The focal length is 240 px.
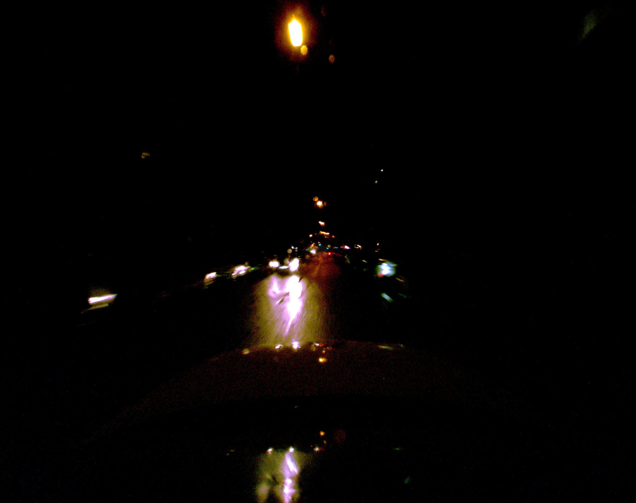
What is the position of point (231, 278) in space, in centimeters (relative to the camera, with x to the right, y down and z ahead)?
(-502, 155, 1305)

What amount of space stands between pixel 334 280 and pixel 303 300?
5.12 m

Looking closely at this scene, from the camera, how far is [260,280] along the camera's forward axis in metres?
12.3

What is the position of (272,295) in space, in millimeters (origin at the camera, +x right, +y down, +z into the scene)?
(-1689, 1505, 7986)

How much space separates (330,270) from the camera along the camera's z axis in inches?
764

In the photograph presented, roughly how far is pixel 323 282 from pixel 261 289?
323 cm

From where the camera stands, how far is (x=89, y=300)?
5.02 metres

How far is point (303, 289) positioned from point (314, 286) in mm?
949

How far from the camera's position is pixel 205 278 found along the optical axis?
10.3m

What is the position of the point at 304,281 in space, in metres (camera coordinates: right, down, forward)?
(-0.89, 1.59, 12.05)

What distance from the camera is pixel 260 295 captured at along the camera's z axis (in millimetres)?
8284

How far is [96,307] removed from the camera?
16.8ft

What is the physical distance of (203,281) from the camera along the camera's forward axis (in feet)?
33.0

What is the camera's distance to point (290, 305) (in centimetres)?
673

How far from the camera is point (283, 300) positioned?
7.50m

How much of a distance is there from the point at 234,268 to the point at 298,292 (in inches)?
237

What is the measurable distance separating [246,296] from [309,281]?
432 cm
